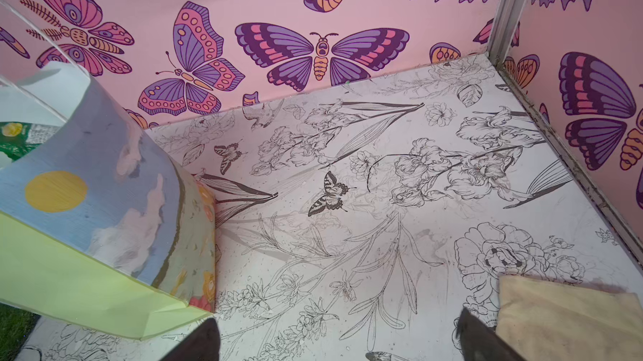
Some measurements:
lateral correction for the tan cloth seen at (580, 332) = right
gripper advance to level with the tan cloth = 10.5 cm
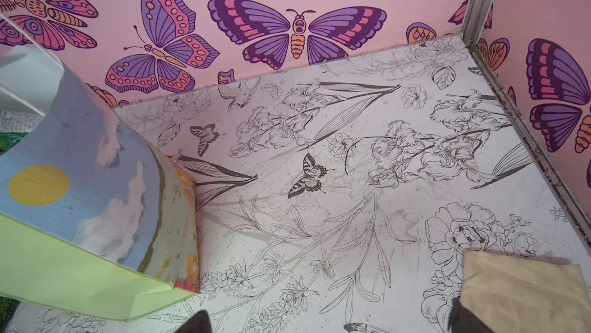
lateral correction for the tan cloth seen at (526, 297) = right
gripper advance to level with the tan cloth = 13.9 cm
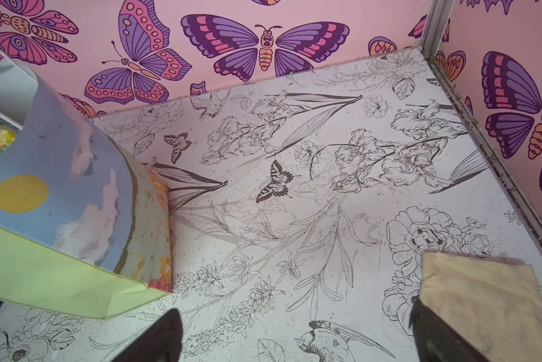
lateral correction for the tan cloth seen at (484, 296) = right
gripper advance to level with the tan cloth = 14.4 cm
